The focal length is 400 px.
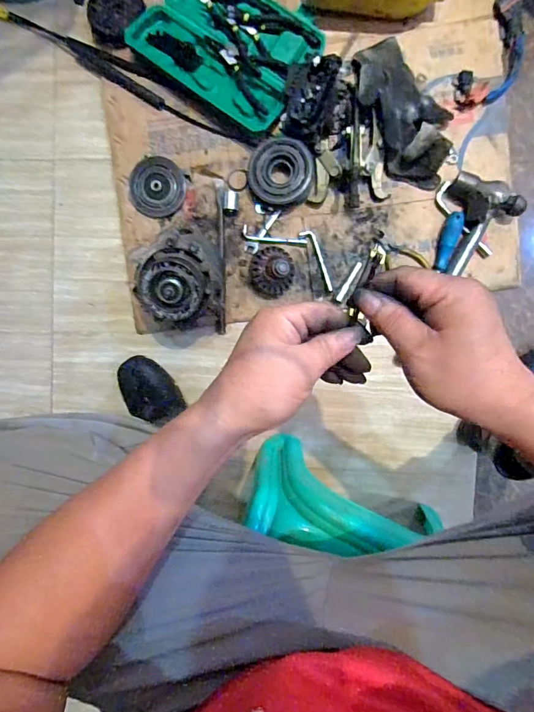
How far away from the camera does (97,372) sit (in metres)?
0.775

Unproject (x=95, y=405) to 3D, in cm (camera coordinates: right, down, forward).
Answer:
(-33.1, 9.5, 77.8)

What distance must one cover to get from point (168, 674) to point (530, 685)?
0.289m

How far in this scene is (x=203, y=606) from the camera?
36.1 cm

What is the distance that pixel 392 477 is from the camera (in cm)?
76.3

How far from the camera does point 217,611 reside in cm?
36.3

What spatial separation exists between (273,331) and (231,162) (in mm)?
570

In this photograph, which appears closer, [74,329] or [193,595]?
[193,595]

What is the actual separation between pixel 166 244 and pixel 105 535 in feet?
1.401

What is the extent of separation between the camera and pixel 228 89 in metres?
0.702

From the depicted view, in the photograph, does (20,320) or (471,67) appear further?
(20,320)

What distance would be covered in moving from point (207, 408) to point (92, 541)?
0.372ft

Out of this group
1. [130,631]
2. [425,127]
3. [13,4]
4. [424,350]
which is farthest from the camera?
[13,4]

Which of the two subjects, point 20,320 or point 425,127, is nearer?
point 425,127

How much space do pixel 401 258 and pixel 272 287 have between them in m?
0.231

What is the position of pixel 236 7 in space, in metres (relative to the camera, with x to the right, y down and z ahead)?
(-0.053, -0.606, 0.703)

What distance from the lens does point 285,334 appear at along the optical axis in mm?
274

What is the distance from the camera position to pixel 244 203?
2.409 feet

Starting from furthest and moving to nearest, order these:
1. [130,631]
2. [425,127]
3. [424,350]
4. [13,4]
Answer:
[13,4] → [425,127] → [130,631] → [424,350]

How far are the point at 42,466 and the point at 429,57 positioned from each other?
841 millimetres

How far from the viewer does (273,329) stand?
0.902ft

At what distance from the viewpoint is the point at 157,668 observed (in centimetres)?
34.2

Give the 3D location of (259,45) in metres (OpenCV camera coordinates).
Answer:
(-0.013, -0.540, 0.702)
